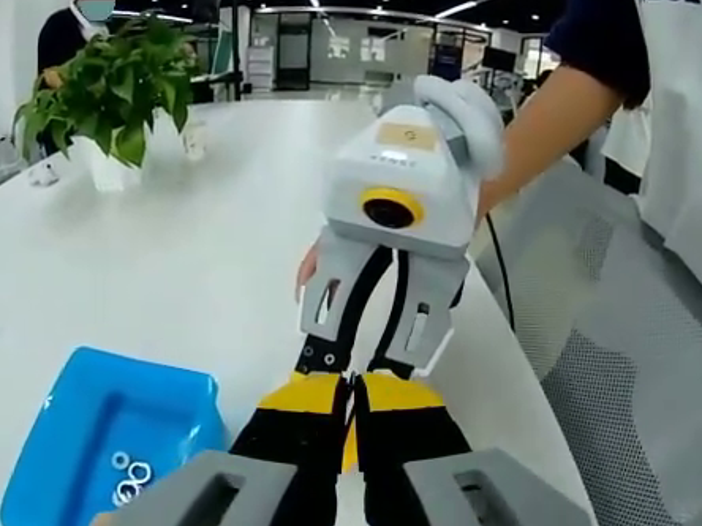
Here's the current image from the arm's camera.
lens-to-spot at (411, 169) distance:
5.0 inches
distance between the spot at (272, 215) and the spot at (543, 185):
14.8 inches
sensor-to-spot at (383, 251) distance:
7.4 inches
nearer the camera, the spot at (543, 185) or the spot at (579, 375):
the spot at (579, 375)
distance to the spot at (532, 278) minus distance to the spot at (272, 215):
-5.8 inches
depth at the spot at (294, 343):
11.5 inches
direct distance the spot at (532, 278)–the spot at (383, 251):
9.5 inches
